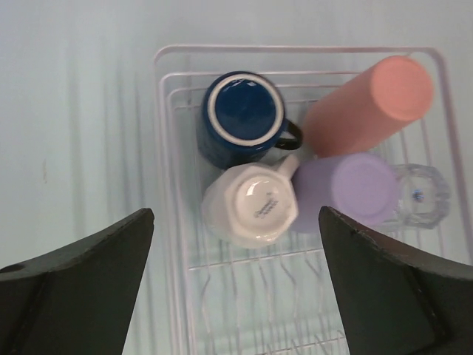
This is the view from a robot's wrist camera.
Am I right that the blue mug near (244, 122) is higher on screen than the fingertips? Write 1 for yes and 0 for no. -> 1
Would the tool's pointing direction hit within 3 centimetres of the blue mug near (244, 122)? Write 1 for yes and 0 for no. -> 0
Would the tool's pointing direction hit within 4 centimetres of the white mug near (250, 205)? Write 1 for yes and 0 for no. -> 0
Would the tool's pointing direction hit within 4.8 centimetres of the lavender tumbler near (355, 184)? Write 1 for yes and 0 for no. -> 0
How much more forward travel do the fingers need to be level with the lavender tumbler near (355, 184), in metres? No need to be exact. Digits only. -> 0.06
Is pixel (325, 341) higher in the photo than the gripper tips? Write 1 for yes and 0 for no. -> 0
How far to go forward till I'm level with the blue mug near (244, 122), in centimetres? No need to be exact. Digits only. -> 13
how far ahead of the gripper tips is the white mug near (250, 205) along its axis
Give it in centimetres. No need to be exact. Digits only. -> 5
